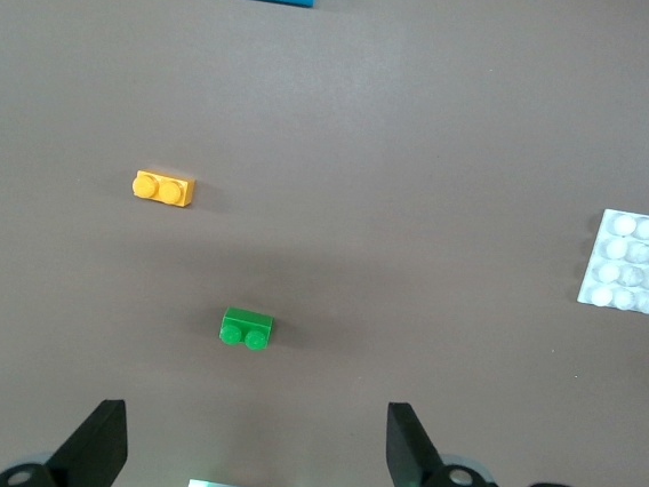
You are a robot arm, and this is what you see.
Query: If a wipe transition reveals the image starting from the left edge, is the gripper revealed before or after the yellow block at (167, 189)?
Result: after
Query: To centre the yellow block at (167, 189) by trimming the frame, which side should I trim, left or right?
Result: right
